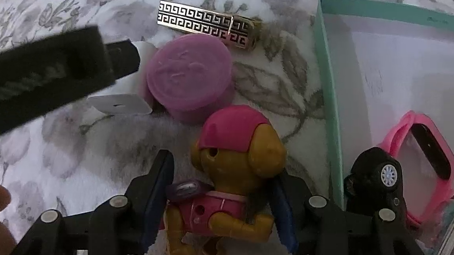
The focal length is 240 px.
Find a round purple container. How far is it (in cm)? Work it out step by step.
Pixel: (190, 73)
Edges: (158, 101), (229, 52)
Span in pixels = sqrt((229 - 158)^2 + (101 - 52)^2) = 86 px
True span ≈ 4.8 cm
Depth = focal length * true span / span in pixels = 240 * 4.8 / 86 = 13.4 cm
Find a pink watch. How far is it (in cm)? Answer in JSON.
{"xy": [419, 124], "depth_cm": 10.0}
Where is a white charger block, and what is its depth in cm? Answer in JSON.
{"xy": [128, 96], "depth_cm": 13.6}
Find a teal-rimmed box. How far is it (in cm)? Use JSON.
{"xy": [344, 6], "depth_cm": 14.1}
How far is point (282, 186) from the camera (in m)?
0.089
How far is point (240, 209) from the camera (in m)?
0.095
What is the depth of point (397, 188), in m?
0.077
